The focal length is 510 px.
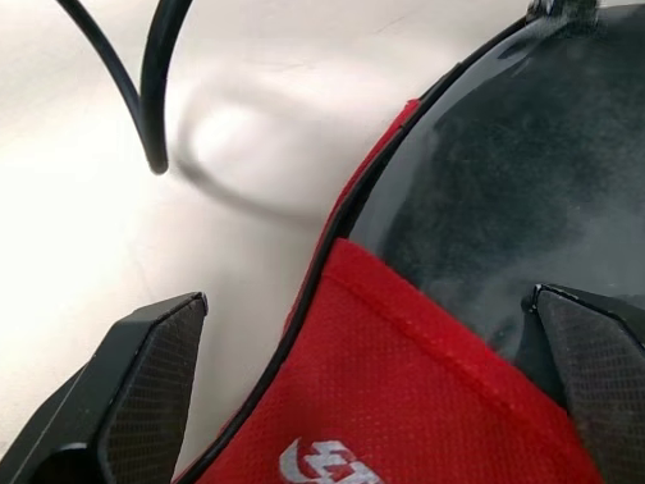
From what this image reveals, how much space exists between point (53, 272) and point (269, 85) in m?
0.09

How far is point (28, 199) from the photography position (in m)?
0.15

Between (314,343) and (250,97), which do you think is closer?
(314,343)

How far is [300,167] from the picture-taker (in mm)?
148

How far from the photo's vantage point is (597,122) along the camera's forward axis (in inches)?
4.63

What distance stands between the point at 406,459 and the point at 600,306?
1.68 inches

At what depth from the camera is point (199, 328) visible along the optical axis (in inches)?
3.59

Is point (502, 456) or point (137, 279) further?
point (137, 279)

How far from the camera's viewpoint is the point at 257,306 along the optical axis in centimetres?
12.1

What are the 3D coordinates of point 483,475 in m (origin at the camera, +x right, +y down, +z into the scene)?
(0.029, 0.042, 0.089)

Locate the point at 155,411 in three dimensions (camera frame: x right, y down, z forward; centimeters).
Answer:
(-2.5, 2.5, 7.3)

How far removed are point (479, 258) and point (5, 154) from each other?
0.490 feet

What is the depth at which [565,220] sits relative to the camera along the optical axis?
0.351 feet

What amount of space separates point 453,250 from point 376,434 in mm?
40

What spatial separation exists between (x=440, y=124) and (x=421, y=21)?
80 mm

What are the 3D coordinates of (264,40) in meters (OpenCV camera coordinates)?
(-0.021, -0.071, 0.181)

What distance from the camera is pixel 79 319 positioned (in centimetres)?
12.7

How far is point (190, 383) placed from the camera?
0.286 feet

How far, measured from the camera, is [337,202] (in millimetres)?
131

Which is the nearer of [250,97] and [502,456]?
[502,456]
